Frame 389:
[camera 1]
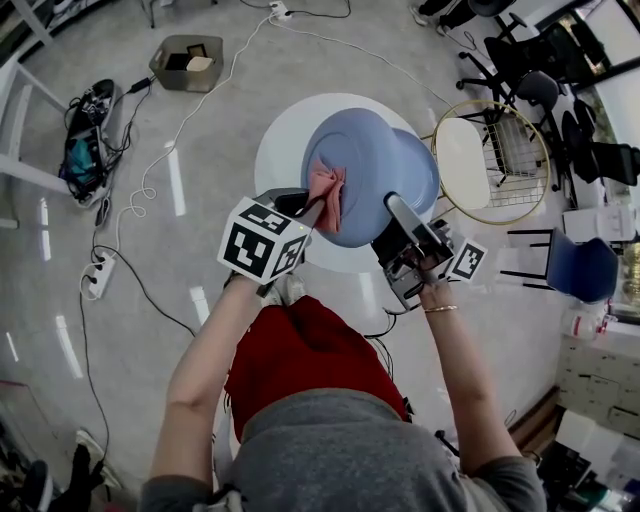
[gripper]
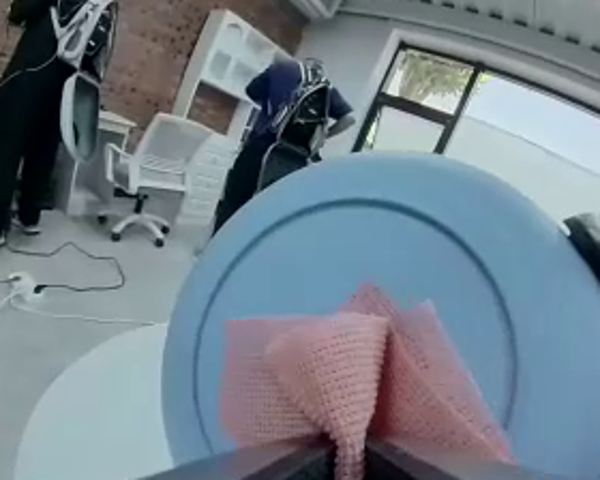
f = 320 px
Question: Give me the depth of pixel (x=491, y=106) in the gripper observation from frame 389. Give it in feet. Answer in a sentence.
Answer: Pixel (x=491, y=106) in the gripper observation from frame 389 is at a depth of 8.8 ft.

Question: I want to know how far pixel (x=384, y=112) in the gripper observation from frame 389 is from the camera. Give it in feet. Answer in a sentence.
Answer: The distance between the lens and pixel (x=384, y=112) in the gripper observation from frame 389 is 11.0 ft.

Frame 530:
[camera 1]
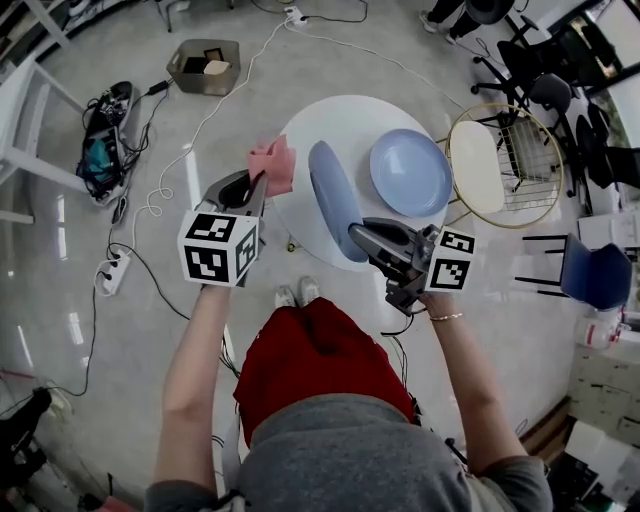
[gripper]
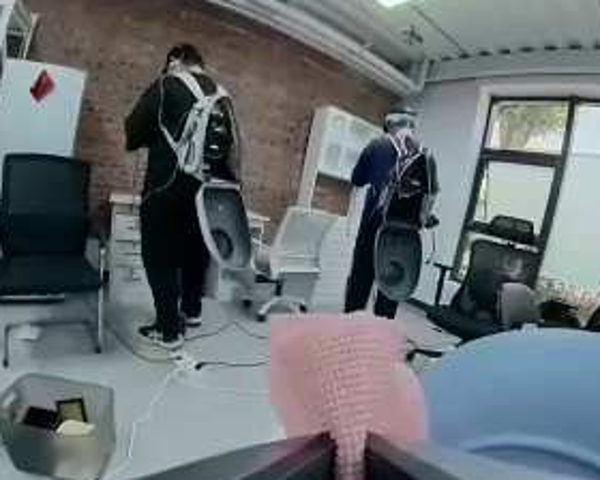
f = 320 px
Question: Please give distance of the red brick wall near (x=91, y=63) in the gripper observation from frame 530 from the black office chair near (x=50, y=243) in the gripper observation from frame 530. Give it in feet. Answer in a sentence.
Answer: The straight-line distance between the red brick wall near (x=91, y=63) in the gripper observation from frame 530 and the black office chair near (x=50, y=243) in the gripper observation from frame 530 is 5.0 ft.

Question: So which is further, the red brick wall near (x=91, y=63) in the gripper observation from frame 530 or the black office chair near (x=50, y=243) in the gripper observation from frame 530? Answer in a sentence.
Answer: Of the red brick wall near (x=91, y=63) in the gripper observation from frame 530 and the black office chair near (x=50, y=243) in the gripper observation from frame 530, the one farther from the camera is the red brick wall.

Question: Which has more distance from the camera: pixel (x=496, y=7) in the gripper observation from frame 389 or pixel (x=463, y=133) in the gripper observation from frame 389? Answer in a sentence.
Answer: Of the two, pixel (x=463, y=133) in the gripper observation from frame 389 and pixel (x=496, y=7) in the gripper observation from frame 389, the farther is pixel (x=463, y=133) in the gripper observation from frame 389.

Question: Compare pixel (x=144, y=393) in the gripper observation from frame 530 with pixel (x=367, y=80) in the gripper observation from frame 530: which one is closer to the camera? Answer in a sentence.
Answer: Between pixel (x=144, y=393) in the gripper observation from frame 530 and pixel (x=367, y=80) in the gripper observation from frame 530, the one closer to the camera is pixel (x=144, y=393) in the gripper observation from frame 530.

